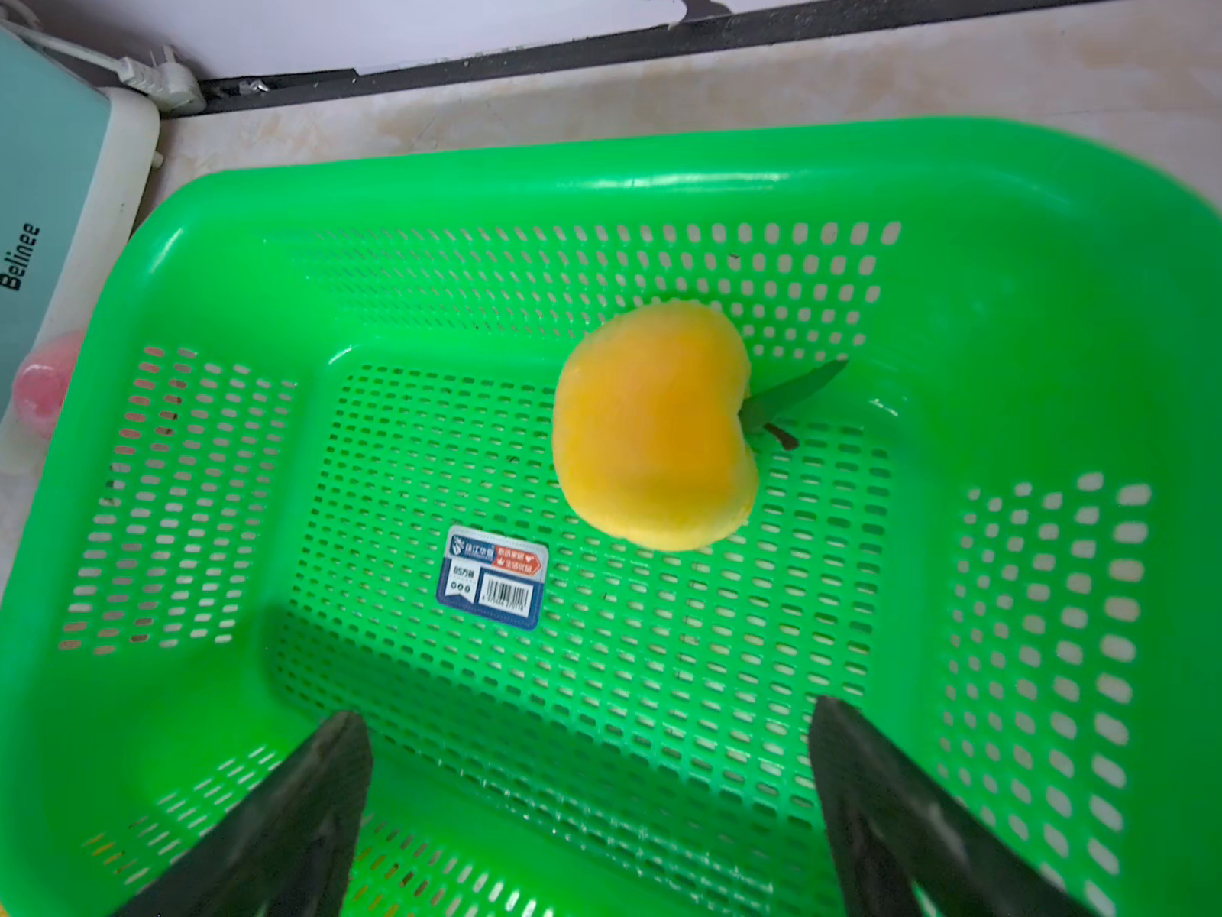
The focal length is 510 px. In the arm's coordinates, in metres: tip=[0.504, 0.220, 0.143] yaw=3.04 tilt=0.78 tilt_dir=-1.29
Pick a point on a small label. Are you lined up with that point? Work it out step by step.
Small label: at (495, 568)
Going straight down, the gripper lands at: (697, 658)
Gap right in the image ≈ -0.091 m
Gap up in the image ≈ 0.033 m
Image right, in the arm's axes = (cos(yaw), sin(yaw)) = (cos(3.04), sin(3.04)) = (-0.995, 0.101)
Image up, in the arm's axes = (-sin(yaw), cos(yaw)) = (-0.101, -0.995)
Move = gap right × image right + gap up × image up = -0.091 × (-0.995, 0.101) + 0.033 × (-0.101, -0.995) = (0.087, -0.042) m
Goal = tip + move = (0.504, 0.220) + (0.087, -0.042) = (0.591, 0.178) m
Length of the move = √(0.087² + (-0.042)²) = 0.097 m
Lined up (within 0.02 m)? 0.097 ≥ 0.02, so no
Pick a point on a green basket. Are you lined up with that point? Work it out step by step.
Green basket: at (1025, 558)
Going straight down, the gripper lands at: (697, 658)
Gap right in the image ≈ 0.097 m
Gap up in the image ≈ 0.033 m
Image right, in the arm's axes = (cos(yaw), sin(yaw)) = (cos(3.04), sin(3.04)) = (-0.995, 0.101)
Image up, in the arm's axes = (-sin(yaw), cos(yaw)) = (-0.101, -0.995)
Move = gap right × image right + gap up × image up = 0.097 × (-0.995, 0.101) + 0.033 × (-0.101, -0.995) = (-0.100, -0.023) m
Goal = tip + move = (0.504, 0.220) + (-0.100, -0.023) = (0.404, 0.197) m
Length of the move = √((-0.100)² + (-0.023)²) = 0.103 m
Lined up (within 0.02 m)? 0.103 ≥ 0.02, so no
